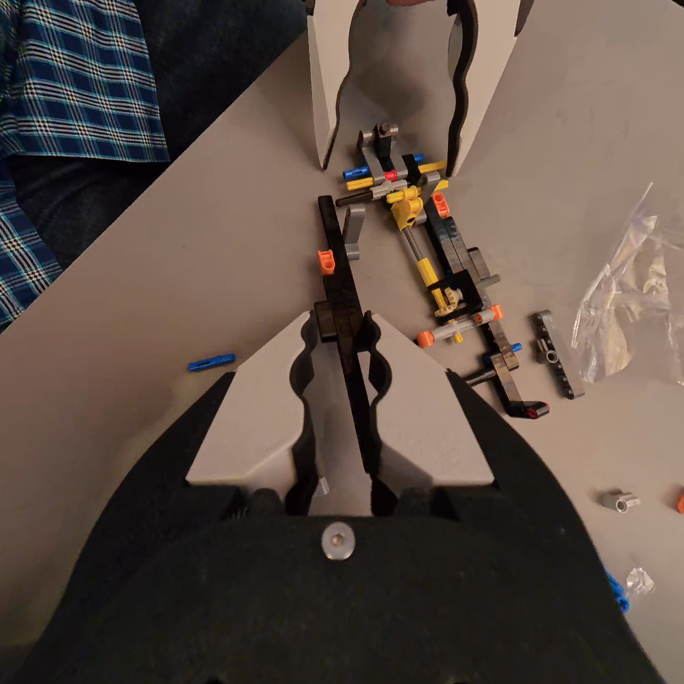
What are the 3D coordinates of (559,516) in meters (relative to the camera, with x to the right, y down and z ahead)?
(0.043, 0.035, 0.057)

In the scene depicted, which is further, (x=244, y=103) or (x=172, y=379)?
(x=244, y=103)

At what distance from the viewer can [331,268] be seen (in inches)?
6.10

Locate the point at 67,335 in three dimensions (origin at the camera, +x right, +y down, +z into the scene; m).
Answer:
(-0.151, -0.003, 0.158)

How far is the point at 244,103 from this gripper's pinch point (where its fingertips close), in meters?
0.162

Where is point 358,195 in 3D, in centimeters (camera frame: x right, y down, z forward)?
(1.1, -9.2, 17.9)

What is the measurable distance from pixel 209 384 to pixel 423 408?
0.125m

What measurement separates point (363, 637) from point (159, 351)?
6.46 inches

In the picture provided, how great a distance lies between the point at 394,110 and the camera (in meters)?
0.199

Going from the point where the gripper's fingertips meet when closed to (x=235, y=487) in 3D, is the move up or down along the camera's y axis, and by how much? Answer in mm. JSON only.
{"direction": "down", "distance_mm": 46}

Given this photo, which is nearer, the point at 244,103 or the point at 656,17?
the point at 244,103

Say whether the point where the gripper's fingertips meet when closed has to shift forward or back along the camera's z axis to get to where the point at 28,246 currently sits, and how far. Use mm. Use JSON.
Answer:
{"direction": "forward", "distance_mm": 29}

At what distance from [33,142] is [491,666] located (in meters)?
0.322

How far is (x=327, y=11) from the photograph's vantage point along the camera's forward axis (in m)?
0.133

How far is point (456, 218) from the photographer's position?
0.190 metres

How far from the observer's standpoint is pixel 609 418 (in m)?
0.175

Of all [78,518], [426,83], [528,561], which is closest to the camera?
[528,561]

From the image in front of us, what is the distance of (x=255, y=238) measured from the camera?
0.176 meters

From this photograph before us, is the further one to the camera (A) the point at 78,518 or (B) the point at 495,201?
(B) the point at 495,201

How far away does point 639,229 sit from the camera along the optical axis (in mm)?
199

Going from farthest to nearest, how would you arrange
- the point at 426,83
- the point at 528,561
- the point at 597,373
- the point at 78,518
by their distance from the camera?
the point at 426,83, the point at 597,373, the point at 78,518, the point at 528,561

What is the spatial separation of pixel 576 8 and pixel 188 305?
37.5 cm

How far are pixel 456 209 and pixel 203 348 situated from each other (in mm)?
182

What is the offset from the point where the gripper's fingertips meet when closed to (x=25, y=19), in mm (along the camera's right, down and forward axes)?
(-197, -185, 25)

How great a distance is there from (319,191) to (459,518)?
0.616 ft

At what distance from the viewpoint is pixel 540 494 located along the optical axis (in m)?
0.060

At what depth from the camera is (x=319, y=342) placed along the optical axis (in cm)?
16.9
